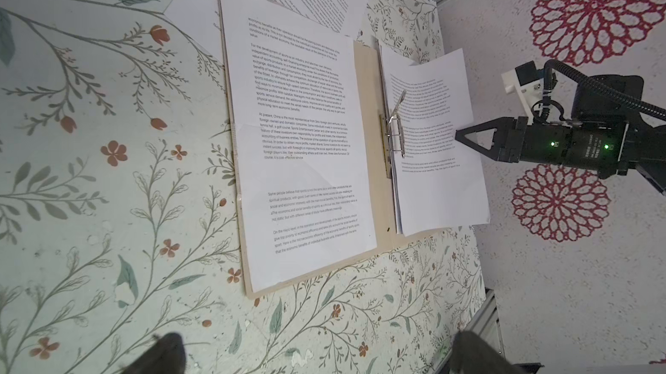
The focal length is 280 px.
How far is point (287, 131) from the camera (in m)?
0.329
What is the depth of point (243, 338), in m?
0.266
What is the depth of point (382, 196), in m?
0.445
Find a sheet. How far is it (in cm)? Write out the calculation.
Location: (298, 133)
Edges: (283, 8), (313, 270)
Span in the image = sqrt((313 - 283)^2 + (270 - 8)^2) = 264 px
True span: about 30.0 cm
Distance from the camera = focal length * true span / span in the image = 280 * 30.0 / 264 = 31.8 cm
